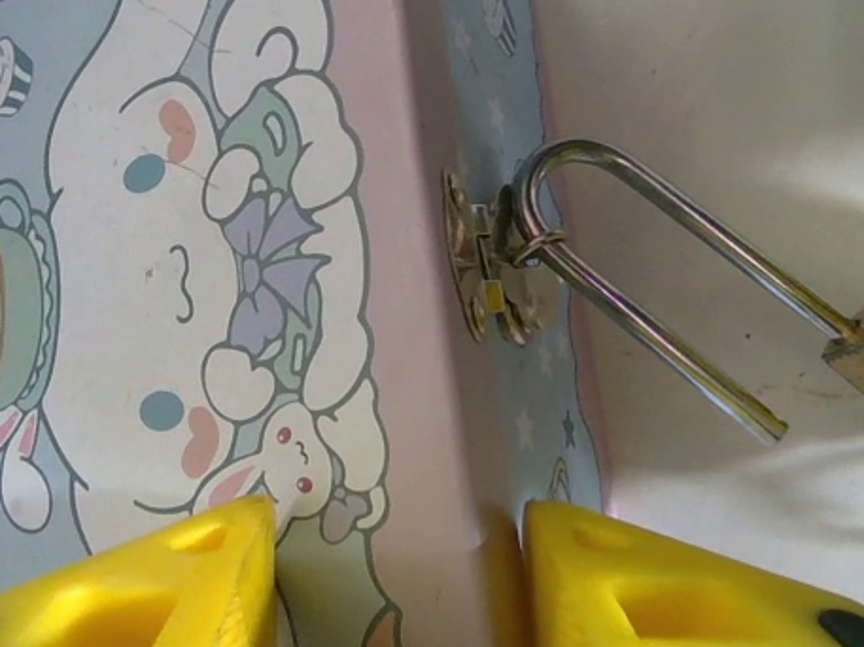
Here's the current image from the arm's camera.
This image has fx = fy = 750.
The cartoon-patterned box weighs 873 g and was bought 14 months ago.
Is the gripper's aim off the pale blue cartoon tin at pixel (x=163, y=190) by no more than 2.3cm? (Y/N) N
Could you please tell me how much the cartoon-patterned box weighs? 873 g
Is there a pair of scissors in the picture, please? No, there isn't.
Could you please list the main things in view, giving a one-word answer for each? Box, latch, padlock, gripper
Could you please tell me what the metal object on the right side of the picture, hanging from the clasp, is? An open padlock
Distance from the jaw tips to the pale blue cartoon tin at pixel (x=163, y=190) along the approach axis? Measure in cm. 2.8cm
